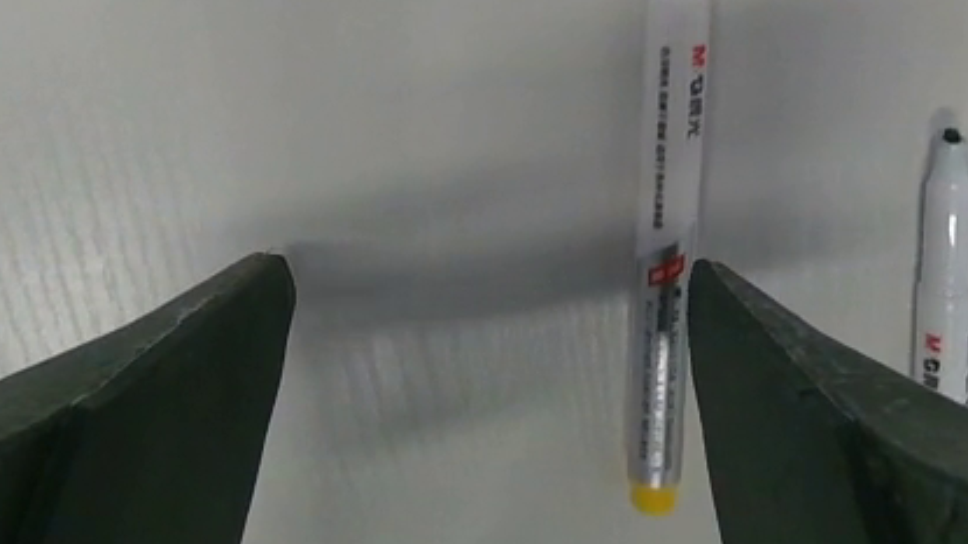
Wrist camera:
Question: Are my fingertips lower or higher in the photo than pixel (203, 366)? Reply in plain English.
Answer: In the photo, the fingertips appear higher than pixel (203, 366).

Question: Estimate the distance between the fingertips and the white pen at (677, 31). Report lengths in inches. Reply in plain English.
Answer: I'd put it at 1.9 inches.

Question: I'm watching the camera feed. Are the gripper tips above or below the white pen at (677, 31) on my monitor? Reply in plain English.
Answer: The gripper tips appear below the white pen at (677, 31) in the picture.

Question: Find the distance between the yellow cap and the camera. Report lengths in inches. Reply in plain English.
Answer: It's roughly 6.8 inches from the lens.

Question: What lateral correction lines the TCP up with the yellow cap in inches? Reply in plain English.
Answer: Looks like 1.0 inches to the right.

